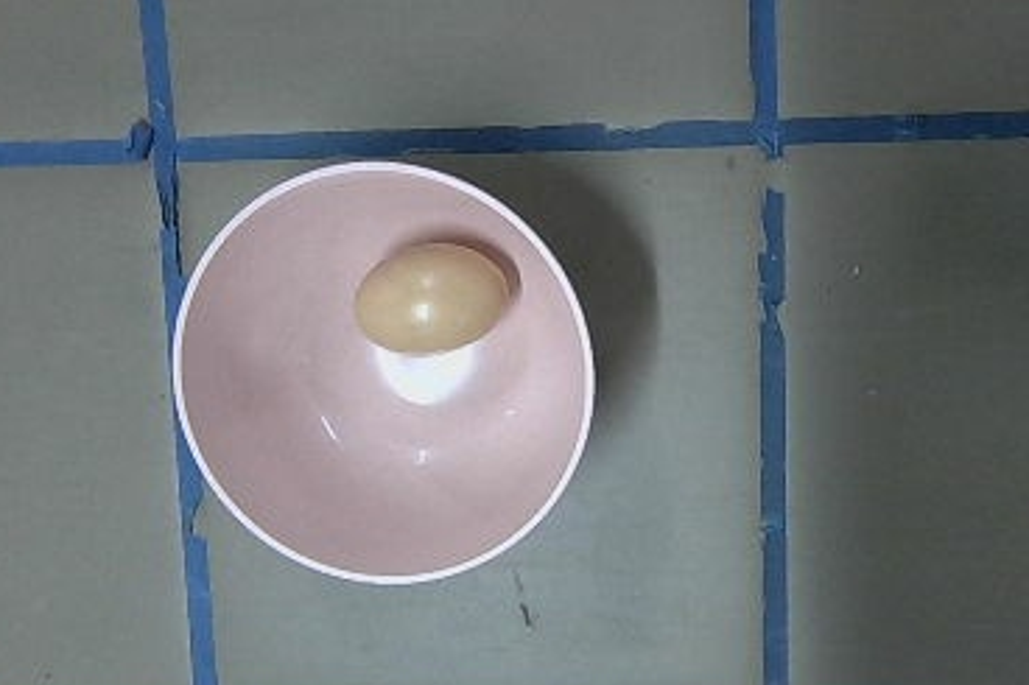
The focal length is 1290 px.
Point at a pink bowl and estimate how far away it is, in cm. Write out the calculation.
Position in the image: (384, 490)
Edge pixels: (384, 163), (384, 582)
Apparent size = 582 − 163 = 419 px
Real size ≈ 14.9 cm
Depth = focal length × real size / apparent size = 1290 × 14.9 / 419 = 45.9 cm
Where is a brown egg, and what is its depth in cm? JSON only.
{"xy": [432, 297], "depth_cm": 48.3}
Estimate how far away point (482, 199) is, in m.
0.44
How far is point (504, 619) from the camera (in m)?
0.53
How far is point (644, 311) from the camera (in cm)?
51.1
